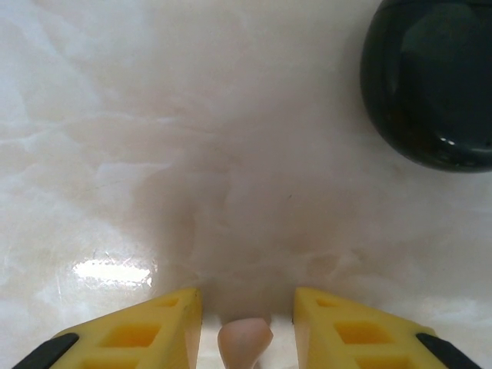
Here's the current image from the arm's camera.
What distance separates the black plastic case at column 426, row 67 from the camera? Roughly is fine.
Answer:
The depth of the black plastic case at column 426, row 67 is 6 centimeters.
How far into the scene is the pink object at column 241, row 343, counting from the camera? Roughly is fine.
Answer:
Relative to the camera, the pink object at column 241, row 343 sits at a depth of 9 centimeters.
